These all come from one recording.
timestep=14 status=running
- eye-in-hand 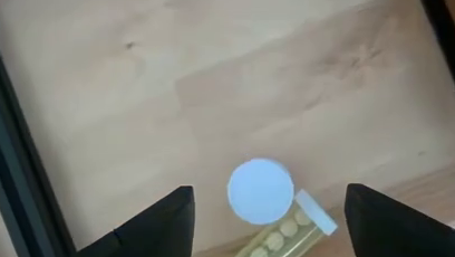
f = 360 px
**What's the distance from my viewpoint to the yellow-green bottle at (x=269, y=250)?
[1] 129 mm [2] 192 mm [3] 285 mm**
2

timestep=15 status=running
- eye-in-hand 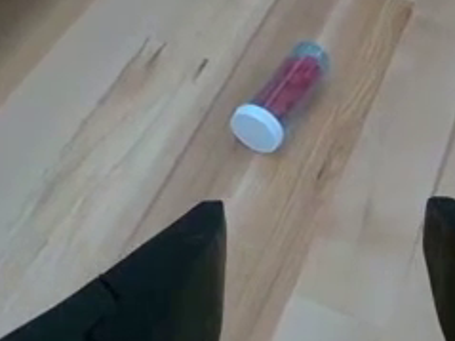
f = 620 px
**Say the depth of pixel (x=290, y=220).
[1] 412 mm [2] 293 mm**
2

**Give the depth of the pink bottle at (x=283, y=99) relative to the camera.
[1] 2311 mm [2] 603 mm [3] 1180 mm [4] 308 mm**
4

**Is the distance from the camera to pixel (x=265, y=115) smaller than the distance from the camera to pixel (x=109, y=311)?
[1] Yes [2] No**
2

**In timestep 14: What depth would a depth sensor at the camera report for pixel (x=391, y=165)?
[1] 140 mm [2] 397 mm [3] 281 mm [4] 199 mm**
4

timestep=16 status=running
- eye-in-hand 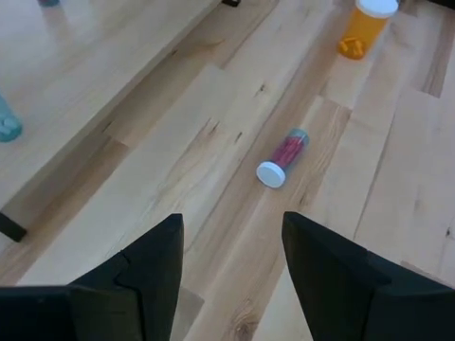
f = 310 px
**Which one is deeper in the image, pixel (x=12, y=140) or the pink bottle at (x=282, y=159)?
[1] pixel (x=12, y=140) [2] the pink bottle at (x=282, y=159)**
2

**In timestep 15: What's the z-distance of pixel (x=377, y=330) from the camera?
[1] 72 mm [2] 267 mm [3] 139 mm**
2

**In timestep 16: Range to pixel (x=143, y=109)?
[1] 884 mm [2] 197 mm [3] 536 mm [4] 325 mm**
4

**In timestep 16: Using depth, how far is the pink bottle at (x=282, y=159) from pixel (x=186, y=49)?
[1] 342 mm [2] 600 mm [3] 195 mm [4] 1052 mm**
3

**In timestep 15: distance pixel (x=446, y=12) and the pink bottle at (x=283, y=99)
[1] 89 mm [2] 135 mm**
2

